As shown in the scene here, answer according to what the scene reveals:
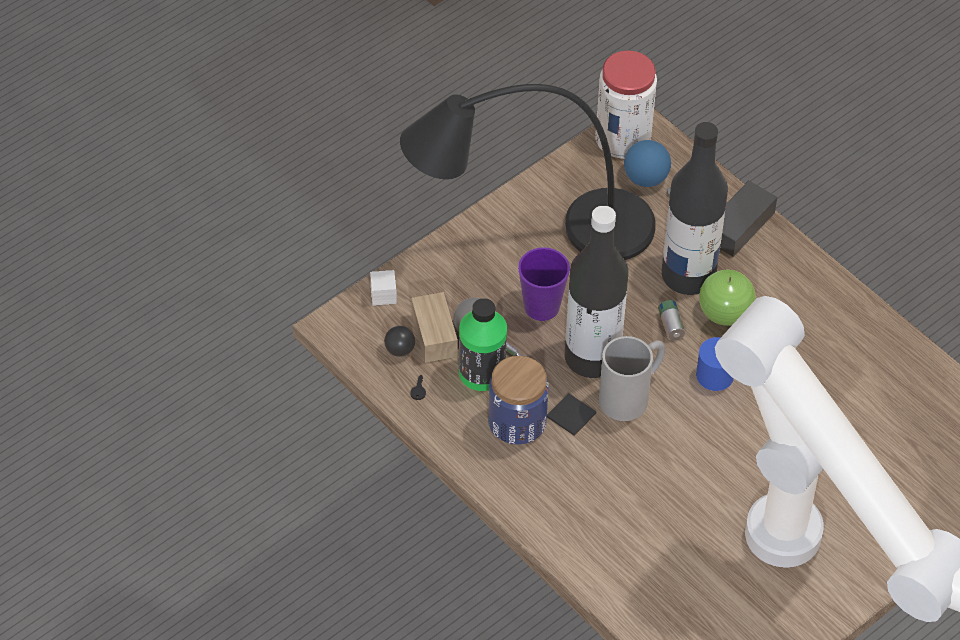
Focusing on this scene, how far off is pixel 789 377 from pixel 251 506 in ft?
5.331

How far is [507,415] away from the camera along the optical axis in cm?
354.6

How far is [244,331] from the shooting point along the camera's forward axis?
4867mm

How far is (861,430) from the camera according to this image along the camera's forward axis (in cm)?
362.3

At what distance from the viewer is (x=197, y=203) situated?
5042mm

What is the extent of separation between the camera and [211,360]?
4.828m

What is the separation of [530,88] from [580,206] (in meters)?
0.322

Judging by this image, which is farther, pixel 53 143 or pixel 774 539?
pixel 53 143

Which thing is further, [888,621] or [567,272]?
[888,621]

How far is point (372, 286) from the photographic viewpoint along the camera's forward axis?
3714 mm

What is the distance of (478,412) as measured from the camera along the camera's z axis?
3.632m

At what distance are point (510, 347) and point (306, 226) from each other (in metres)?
1.393

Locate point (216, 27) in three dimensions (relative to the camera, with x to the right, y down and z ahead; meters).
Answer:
(-0.512, -0.569, 5.307)

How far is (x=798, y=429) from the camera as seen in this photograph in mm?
3238

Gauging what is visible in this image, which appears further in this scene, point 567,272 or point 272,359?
point 272,359

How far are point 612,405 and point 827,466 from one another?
1.473 ft

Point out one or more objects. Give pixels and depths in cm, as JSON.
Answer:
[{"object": "block", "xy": [745, 216], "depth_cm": 379.1}]

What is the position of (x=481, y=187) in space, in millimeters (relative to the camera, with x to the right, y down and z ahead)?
(3, -246, 5075)
